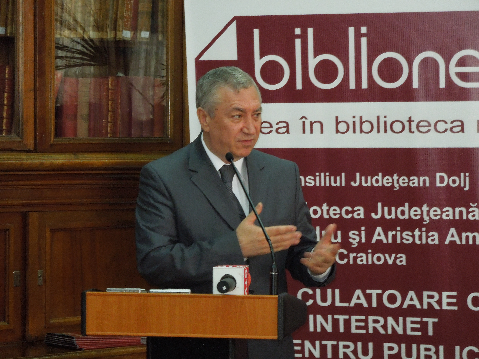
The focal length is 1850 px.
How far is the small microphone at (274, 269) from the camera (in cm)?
456.0
